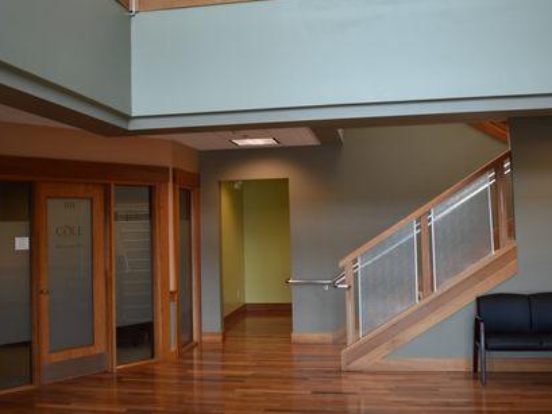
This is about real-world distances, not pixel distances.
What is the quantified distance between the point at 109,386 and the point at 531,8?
5379 mm

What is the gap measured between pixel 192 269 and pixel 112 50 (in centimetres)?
457

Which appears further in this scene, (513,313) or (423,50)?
(513,313)

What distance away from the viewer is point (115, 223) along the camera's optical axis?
745 centimetres

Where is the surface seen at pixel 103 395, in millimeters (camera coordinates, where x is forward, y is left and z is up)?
(6331, 1739, -1898)

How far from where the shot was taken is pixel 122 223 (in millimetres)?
7552

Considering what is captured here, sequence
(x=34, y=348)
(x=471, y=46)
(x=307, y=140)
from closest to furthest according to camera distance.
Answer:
(x=471, y=46) < (x=34, y=348) < (x=307, y=140)

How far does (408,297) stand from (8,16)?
5.15 metres

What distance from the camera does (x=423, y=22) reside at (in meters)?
5.01

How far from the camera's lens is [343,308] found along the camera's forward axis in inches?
353

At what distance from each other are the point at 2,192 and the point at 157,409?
273cm

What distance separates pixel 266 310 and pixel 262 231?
1.43 m

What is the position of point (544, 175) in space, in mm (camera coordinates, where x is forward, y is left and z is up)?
(6870, -2852, 335)

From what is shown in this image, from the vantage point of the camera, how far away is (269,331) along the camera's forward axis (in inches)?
390

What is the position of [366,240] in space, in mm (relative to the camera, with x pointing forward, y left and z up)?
(9008, -1270, -472)

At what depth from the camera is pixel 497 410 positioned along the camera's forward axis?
563 cm

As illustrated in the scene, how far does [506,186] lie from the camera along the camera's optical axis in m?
7.08

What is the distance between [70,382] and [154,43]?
12.6 ft

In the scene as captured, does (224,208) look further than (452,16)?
Yes

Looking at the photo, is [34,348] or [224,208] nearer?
[34,348]

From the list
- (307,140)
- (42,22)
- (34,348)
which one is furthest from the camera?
(307,140)

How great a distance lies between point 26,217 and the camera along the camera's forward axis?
6.62 meters

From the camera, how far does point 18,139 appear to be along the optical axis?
642cm
